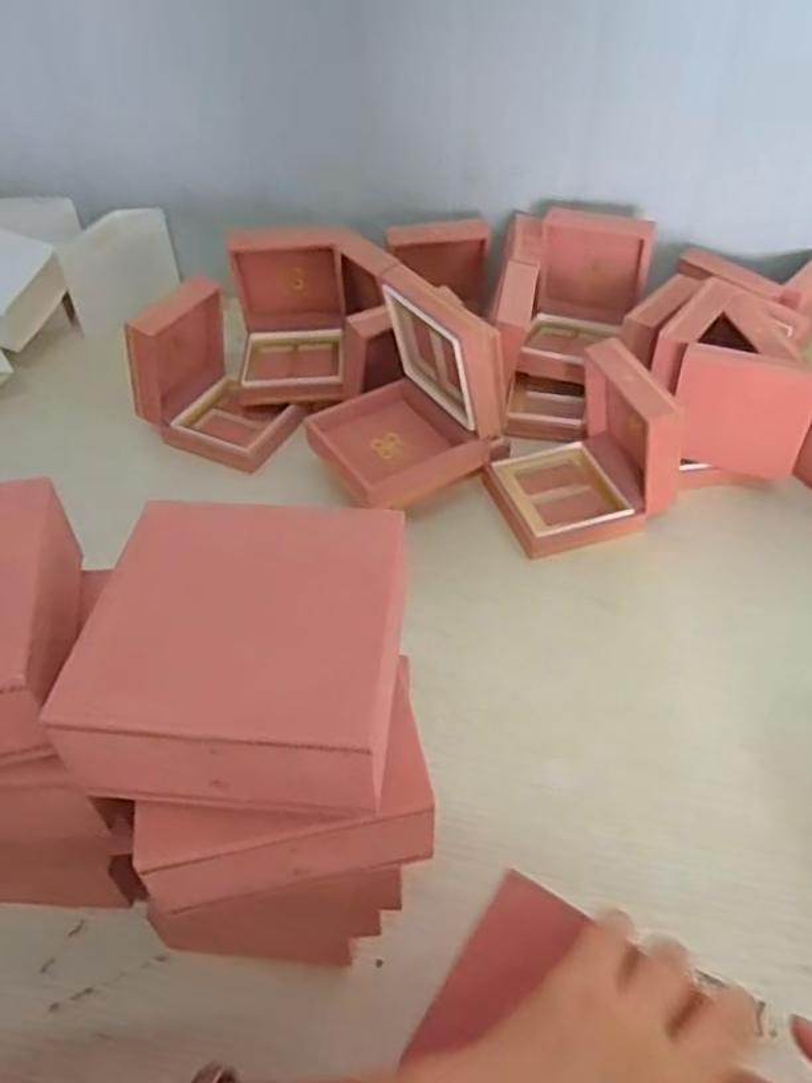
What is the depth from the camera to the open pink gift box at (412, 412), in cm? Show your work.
Edges: (463, 306), (358, 506)
True size across the line of sight ≈ 15.0 cm
Apparent size = √((463 - 358)² + (506 - 306)²) = 226 px
Focal length ≈ 780 px
Depth = focal length · true size / apparent size = 780 · 15.0 / 226 = 51.8 cm
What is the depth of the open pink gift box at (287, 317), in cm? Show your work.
Edges: (281, 230), (296, 404)
True size across the line of sight ≈ 14.5 cm
Apparent size = √((296 - 281)² + (404 - 230)²) = 175 px
Depth = focal length · true size / apparent size = 780 · 14.5 / 175 = 64.6 cm
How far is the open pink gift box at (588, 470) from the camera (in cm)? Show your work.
Edges: (669, 393), (519, 544)
True size across the line of sight ≈ 15.0 cm
Apparent size = √((669 - 519)² + (544 - 393)²) = 213 px
Depth = focal length · true size / apparent size = 780 · 15.0 / 213 = 54.9 cm
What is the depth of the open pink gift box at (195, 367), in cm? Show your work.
Edges: (146, 309), (257, 470)
True size across the line of sight ≈ 15.5 cm
Apparent size = √((257 - 146)² + (470 - 309)²) = 196 px
Depth = focal length · true size / apparent size = 780 · 15.5 / 196 = 61.7 cm
